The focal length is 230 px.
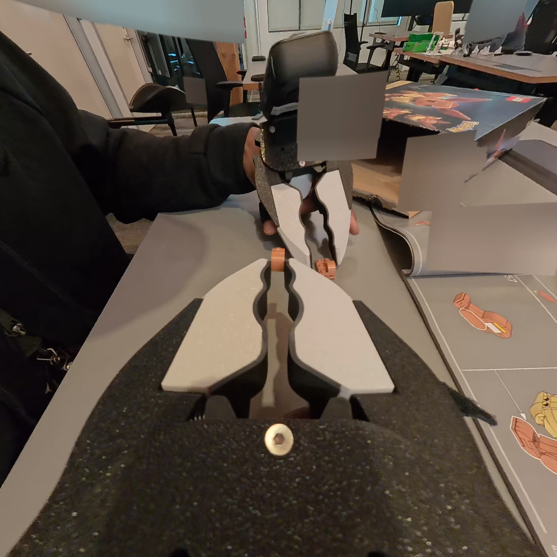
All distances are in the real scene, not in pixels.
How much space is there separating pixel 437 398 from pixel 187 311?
8.3 cm

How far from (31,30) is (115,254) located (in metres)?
2.857

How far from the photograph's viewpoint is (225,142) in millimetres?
301

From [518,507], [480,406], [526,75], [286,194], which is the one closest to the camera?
[518,507]

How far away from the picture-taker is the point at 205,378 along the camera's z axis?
6.5 cm

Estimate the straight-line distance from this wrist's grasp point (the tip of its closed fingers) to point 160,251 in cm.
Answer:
20.0

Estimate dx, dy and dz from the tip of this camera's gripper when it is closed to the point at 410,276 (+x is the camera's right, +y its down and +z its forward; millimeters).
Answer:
(133, 8, 90)

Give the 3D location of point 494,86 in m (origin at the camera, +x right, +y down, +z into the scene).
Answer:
(1.703, -1.511, 1.840)

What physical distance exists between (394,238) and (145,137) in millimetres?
338

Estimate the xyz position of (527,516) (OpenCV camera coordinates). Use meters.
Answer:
(0.131, 0.125, 0.123)

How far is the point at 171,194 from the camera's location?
31.5 centimetres

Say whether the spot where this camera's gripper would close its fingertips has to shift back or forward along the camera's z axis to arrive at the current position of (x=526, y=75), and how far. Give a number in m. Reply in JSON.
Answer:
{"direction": "forward", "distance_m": 1.394}

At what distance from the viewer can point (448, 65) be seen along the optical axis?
2.371 m

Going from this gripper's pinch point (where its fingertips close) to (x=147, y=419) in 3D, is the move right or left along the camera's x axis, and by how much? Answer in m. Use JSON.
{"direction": "left", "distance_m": 0.031}

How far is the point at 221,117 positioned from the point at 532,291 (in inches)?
83.22

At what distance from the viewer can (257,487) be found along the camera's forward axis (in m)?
0.043

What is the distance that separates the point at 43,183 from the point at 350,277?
0.293 metres

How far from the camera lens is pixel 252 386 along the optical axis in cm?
7.2

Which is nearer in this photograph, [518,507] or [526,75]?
[518,507]

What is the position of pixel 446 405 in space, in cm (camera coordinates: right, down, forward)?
(4.4, 3.3, 6.1)

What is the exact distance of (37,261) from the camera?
186mm

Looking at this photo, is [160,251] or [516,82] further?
[516,82]

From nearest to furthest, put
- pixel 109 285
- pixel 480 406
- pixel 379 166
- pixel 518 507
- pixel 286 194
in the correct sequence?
pixel 518 507 < pixel 480 406 < pixel 286 194 < pixel 109 285 < pixel 379 166

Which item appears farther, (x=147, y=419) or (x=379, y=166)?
(x=379, y=166)

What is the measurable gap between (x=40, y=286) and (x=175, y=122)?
3957 mm

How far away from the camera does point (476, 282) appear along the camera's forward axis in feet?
0.747

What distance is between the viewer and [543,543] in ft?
0.382
